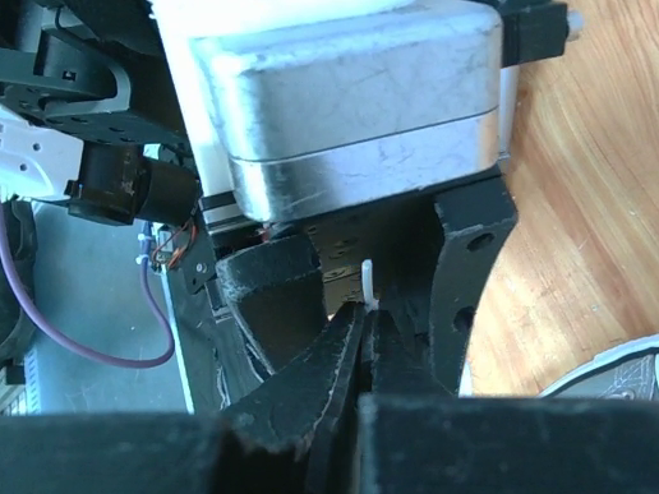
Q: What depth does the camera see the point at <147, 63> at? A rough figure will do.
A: 20cm
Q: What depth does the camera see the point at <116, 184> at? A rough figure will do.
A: 50cm
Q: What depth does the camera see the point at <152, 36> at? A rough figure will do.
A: 16cm
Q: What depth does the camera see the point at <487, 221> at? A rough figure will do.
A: 13cm
